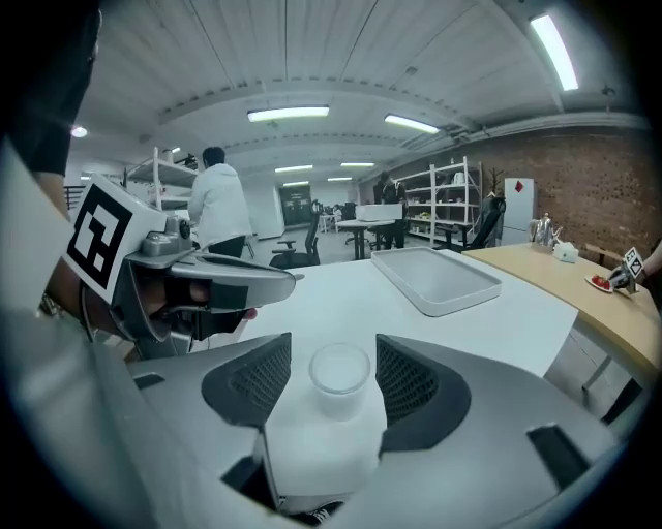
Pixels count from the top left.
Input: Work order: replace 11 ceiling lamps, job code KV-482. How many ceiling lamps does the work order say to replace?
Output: 11 lamps
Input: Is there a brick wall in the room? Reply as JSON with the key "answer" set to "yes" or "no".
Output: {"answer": "yes"}
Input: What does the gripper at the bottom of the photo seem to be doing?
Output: Grasping a small whitish container
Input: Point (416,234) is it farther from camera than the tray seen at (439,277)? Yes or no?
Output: yes
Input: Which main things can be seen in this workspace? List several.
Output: Tables, tray, grippers, shelves, office chairs, people
